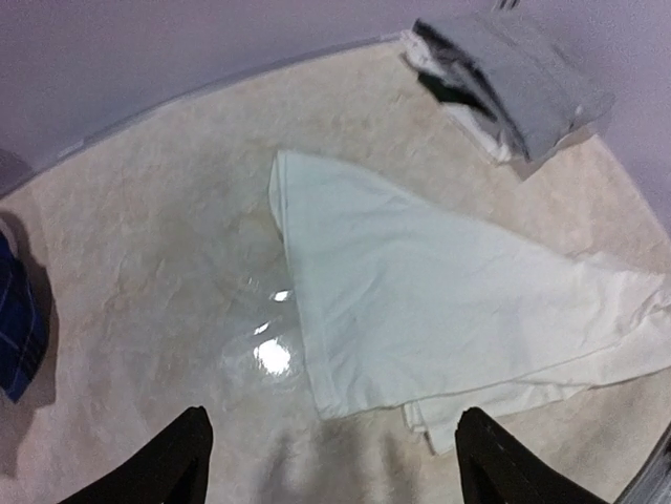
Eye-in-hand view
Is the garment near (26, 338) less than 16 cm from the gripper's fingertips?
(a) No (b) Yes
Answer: a
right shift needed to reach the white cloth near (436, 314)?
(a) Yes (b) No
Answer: a
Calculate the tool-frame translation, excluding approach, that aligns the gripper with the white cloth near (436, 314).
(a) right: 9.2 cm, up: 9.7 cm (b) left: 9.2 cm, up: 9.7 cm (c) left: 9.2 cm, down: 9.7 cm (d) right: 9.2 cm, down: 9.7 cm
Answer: d
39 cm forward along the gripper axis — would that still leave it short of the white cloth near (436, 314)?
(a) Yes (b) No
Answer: b
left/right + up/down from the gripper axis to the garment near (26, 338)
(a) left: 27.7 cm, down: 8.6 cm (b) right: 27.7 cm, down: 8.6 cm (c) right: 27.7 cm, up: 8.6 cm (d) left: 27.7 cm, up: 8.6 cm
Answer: a
